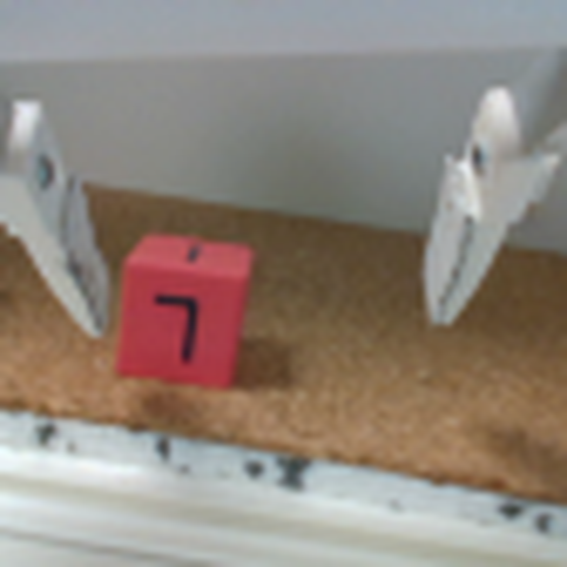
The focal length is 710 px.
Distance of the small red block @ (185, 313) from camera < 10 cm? Nope.
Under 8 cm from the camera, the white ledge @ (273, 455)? Nope.
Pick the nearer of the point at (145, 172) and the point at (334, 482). The point at (334, 482).
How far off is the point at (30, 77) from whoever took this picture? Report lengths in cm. 40 cm.
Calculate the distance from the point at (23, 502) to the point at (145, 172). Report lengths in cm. 29 cm.
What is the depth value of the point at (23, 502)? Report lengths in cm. 16 cm.
